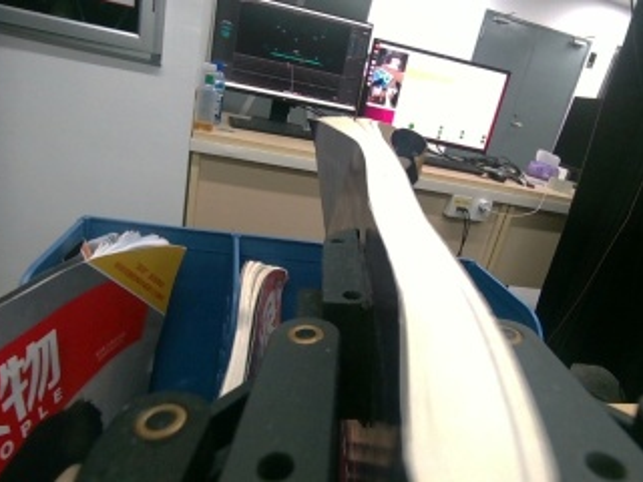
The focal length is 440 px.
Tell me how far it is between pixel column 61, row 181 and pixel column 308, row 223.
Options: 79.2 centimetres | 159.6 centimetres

79.2 centimetres

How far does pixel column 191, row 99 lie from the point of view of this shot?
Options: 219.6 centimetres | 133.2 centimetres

133.2 centimetres

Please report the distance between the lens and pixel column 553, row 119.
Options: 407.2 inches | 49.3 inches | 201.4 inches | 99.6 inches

201.4 inches

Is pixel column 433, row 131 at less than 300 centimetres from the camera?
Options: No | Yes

Yes

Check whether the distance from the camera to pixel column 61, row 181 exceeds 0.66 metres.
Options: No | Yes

Yes

